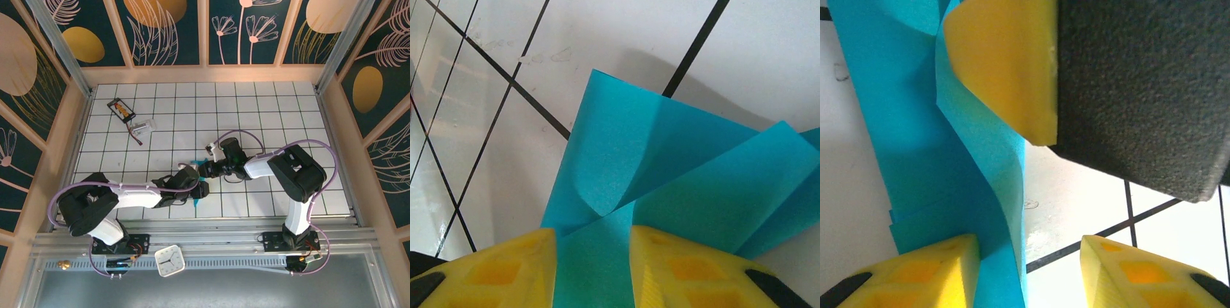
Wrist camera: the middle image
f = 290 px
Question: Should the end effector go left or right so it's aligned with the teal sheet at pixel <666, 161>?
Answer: right

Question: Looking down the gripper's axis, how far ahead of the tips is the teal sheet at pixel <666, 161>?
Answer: 7 mm

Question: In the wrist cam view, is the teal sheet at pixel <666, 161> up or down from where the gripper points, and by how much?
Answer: 26 mm up

